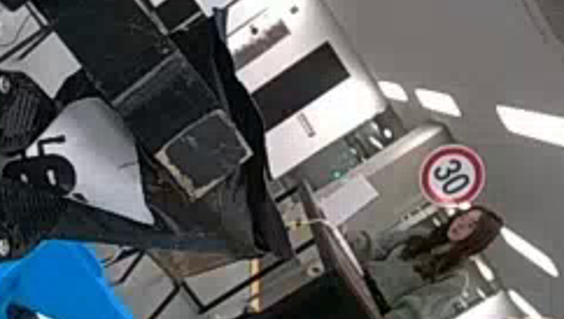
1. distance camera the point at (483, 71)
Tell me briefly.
4.30 meters from the camera.
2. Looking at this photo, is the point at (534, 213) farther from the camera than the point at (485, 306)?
No.
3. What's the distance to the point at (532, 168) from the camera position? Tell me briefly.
Approximately 4.61 meters.
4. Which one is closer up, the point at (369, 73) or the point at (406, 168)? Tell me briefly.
The point at (406, 168), I think.
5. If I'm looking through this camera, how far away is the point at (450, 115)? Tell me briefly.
I'd say 5.55 meters.
